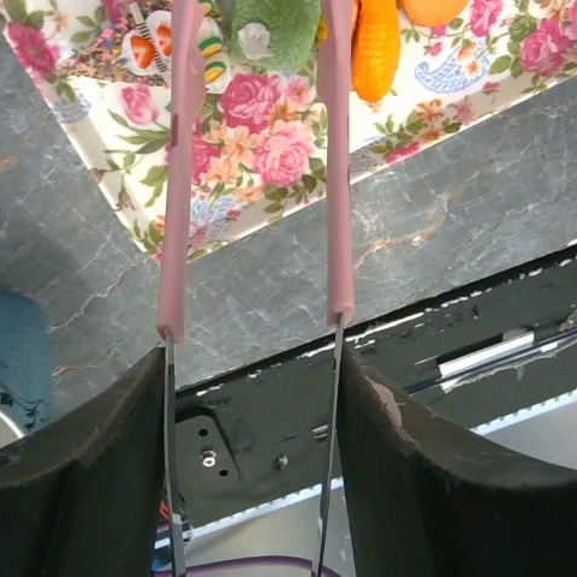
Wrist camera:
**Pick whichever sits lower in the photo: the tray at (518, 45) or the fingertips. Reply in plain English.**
The fingertips are lower in the photo.

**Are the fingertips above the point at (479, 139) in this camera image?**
No.

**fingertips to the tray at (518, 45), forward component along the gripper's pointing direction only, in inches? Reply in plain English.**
The approach depth from the fingertips to the tray at (518, 45) is about 7.3 in.

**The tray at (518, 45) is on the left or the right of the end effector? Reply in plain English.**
From the hand's current position, the tray at (518, 45) is to the right.

